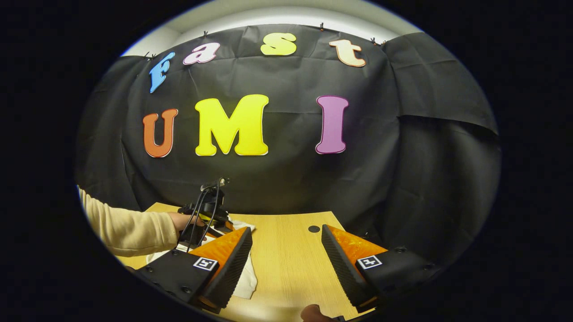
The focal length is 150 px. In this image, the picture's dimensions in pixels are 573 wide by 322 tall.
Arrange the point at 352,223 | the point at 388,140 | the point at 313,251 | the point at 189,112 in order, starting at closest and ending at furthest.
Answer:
the point at 313,251
the point at 189,112
the point at 388,140
the point at 352,223

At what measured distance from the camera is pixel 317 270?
36.1 cm

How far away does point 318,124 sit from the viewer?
2.224 ft

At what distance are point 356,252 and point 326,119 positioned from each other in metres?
0.698

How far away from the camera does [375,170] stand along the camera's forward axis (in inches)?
29.41

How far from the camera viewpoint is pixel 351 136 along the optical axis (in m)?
0.707

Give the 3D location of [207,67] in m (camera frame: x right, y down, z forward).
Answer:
(-0.459, -0.639, 0.536)

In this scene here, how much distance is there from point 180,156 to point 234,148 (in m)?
0.337

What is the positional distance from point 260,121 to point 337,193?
0.619 meters

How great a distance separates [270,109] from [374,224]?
3.483ft

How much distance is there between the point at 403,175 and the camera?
0.624 meters

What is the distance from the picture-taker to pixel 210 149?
65.5 centimetres

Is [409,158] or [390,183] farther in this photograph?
[390,183]

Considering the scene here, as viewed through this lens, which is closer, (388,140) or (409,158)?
(409,158)

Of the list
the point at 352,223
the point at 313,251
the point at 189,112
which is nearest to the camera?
the point at 313,251

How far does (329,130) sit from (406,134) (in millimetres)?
499

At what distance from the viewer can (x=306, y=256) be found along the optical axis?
1.468ft

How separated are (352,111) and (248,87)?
0.569m

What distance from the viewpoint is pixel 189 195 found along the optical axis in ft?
2.255

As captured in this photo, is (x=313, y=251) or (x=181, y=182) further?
(x=181, y=182)

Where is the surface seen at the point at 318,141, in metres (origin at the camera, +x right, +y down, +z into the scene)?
(0.158, -0.131, 0.700)

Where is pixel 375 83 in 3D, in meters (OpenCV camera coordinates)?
(0.559, -0.586, 0.634)

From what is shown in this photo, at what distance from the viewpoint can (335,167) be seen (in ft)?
2.450
